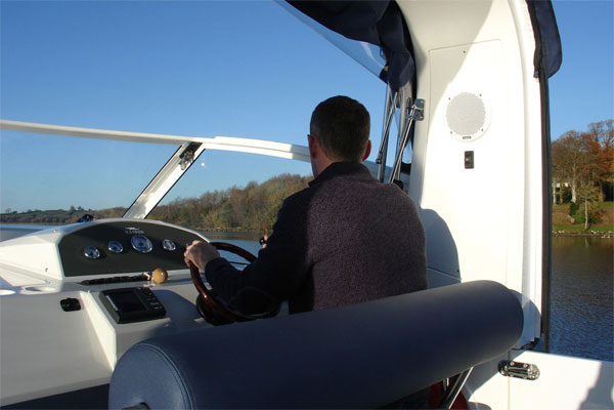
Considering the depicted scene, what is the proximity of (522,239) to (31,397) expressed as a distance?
1839mm

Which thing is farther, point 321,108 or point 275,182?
point 275,182

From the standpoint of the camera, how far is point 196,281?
157cm

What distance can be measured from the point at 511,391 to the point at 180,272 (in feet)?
5.67

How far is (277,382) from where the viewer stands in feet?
2.28

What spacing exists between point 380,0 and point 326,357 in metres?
1.49

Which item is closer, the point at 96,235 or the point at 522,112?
the point at 522,112

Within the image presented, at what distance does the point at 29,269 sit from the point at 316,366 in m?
2.10

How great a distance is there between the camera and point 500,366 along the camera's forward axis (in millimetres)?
1789

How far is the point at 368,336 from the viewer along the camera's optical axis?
86cm

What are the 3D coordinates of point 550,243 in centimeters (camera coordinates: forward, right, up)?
(186, 100, -16)

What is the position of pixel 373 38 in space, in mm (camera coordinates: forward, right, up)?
(2012, 292, 736)

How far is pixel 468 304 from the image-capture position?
1212mm

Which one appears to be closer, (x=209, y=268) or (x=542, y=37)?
(x=209, y=268)

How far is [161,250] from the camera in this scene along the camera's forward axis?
258cm

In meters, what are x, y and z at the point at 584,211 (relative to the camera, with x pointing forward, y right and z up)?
(4.40, 2.69, -0.06)

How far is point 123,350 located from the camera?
59.5 inches

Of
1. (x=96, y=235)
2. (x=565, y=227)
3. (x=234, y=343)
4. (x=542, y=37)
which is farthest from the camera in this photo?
(x=565, y=227)

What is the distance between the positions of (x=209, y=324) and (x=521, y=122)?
154 centimetres

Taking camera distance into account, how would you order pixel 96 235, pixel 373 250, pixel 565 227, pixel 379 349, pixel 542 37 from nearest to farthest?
pixel 379 349 < pixel 373 250 < pixel 542 37 < pixel 96 235 < pixel 565 227

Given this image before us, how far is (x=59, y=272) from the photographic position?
2123 millimetres

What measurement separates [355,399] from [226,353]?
0.26 m

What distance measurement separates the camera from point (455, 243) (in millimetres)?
2145
